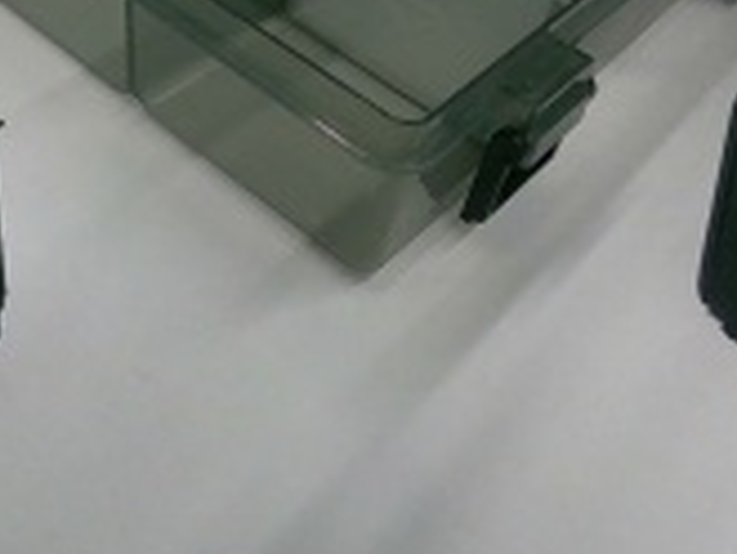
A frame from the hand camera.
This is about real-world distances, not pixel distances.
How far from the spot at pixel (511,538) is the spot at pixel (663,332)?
0.054 metres

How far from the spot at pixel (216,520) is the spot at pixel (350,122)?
0.065 metres

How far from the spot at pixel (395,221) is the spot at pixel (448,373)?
0.029 metres

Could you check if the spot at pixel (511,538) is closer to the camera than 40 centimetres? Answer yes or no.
Yes

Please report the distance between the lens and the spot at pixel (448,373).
0.175 metres

